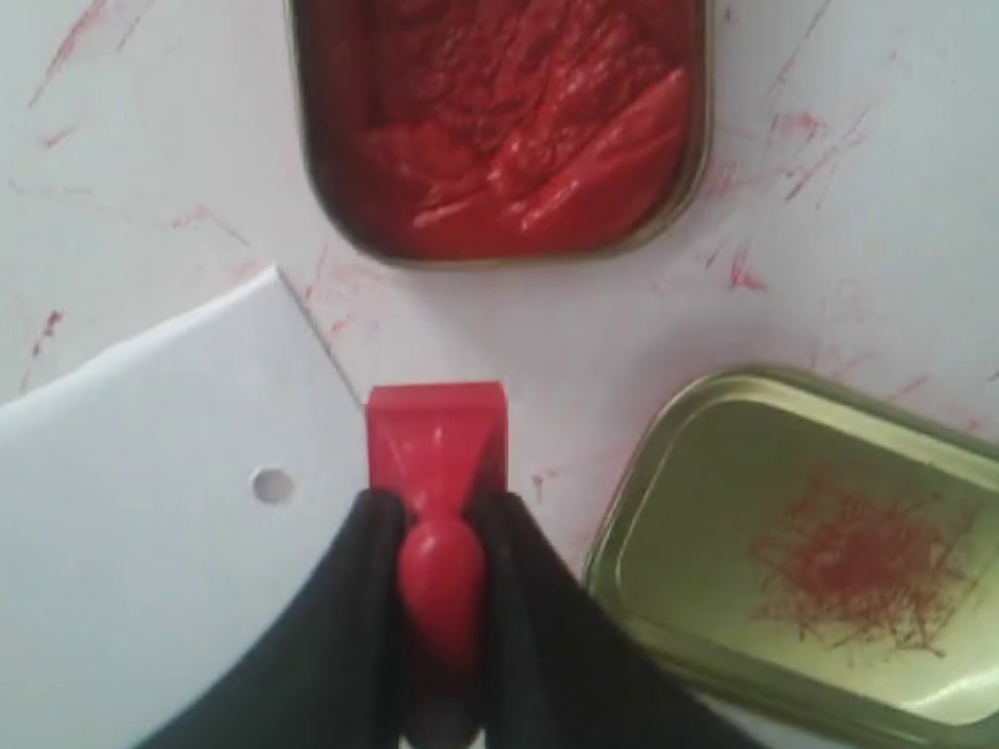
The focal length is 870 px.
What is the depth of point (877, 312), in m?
0.210
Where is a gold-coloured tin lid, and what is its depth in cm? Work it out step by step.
Location: (819, 572)
Edge pixels: (778, 716), (890, 408)
Size in pixels = √((890 - 778)² + (716 - 408)²) = 328 px
Physical size ≈ 8.3 cm
Depth = focal length · physical size / size in pixels = 870 · 8.3 / 328 = 22.0 cm
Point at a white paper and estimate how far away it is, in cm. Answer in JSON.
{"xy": [154, 565], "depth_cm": 22.1}
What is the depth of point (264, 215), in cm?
20.5
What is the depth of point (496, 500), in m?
0.116
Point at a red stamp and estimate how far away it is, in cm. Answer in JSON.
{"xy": [434, 463], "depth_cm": 11.6}
